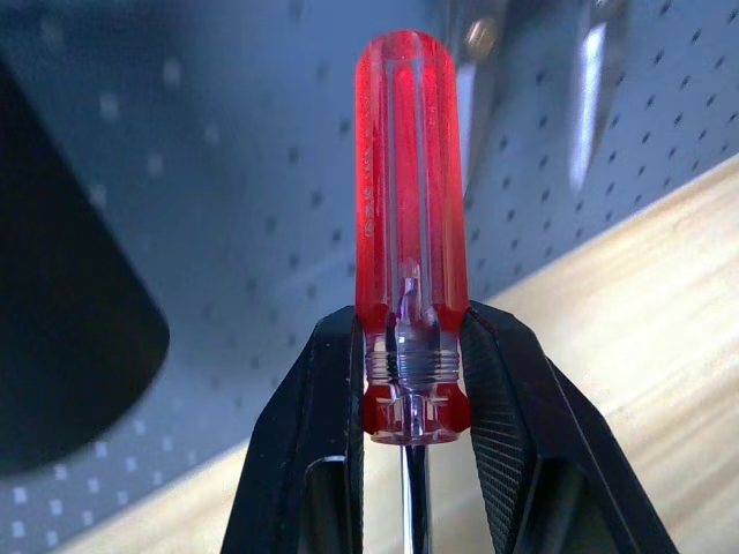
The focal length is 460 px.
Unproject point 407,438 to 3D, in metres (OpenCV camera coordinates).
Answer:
(0.008, 0.030, 0.086)

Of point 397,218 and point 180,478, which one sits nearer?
point 397,218

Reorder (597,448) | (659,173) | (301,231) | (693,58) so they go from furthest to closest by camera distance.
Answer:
(659,173)
(693,58)
(301,231)
(597,448)

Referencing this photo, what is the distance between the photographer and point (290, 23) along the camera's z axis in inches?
5.57

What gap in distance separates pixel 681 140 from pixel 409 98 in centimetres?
25.2

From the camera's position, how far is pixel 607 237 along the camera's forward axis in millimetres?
293

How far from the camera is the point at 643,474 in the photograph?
0.217 metres

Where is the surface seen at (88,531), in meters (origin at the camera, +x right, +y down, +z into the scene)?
(-0.153, 0.138, 0.247)

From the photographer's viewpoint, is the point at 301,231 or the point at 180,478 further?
the point at 180,478

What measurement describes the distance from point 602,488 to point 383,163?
0.070 metres

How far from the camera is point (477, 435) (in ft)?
0.270

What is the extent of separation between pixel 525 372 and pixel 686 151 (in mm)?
285

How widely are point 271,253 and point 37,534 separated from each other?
196 millimetres

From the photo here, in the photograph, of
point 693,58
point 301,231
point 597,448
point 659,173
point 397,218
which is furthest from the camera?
point 659,173

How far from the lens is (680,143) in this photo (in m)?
0.269

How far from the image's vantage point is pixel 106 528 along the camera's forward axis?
0.249 meters

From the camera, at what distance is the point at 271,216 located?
0.181 metres

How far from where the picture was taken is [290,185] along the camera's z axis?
0.576 feet

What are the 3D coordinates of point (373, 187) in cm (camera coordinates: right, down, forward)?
(0.1, -2.0, 9.7)

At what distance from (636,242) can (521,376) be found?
27.2cm

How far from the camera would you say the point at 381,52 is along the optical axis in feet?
0.326

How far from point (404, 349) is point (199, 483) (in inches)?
8.71
